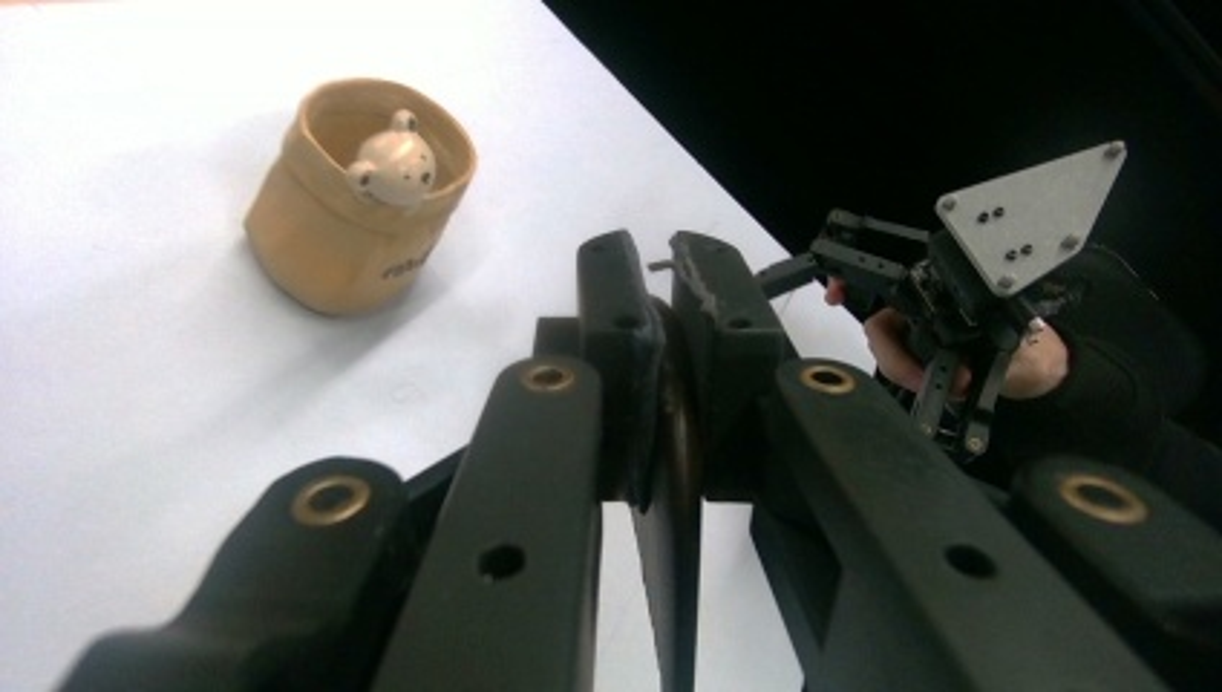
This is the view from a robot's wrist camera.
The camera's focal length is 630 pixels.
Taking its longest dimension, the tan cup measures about 0.108 m.
